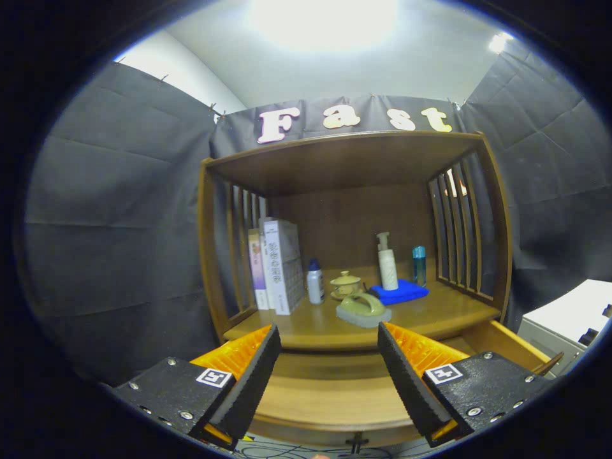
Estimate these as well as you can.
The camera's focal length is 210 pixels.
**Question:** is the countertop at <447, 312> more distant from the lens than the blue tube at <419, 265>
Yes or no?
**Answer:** no

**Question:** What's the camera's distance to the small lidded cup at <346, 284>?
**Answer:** approx. 497mm

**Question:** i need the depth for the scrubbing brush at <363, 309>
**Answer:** approx. 367mm

